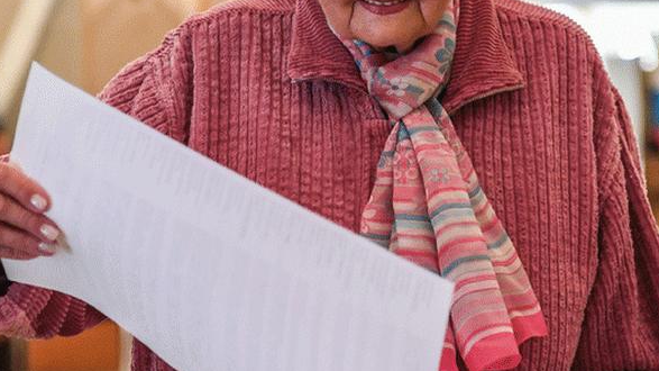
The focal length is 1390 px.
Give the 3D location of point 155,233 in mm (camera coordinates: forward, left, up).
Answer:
(974, 122, -33)

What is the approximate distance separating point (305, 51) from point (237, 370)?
1.66ft

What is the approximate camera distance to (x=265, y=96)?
4.66 feet

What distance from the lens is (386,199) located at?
1.33 metres

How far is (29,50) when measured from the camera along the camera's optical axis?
946 centimetres

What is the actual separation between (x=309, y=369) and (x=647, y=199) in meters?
0.66

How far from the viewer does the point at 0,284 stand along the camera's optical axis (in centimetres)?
128

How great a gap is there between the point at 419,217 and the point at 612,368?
1.02 feet

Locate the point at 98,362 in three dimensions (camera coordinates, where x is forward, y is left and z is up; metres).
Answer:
(8.69, 1.44, -1.10)

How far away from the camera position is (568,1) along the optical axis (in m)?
15.3

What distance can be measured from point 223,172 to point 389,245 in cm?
42

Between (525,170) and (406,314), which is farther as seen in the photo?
(525,170)

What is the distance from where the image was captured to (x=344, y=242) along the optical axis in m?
0.87

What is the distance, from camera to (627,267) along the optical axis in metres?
1.45

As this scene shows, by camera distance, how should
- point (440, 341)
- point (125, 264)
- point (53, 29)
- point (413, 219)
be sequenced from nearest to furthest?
point (440, 341) → point (125, 264) → point (413, 219) → point (53, 29)

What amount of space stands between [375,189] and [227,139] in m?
0.17

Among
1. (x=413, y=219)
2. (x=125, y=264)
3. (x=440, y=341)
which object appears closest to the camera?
(x=440, y=341)

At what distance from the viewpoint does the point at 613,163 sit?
146 centimetres

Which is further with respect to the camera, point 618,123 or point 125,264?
point 618,123

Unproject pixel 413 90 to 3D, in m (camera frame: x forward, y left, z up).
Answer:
(1.35, -0.08, 0.09)

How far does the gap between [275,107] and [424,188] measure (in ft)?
0.64

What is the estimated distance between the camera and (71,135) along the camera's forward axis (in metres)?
1.02

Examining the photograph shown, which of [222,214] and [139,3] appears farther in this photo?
[139,3]
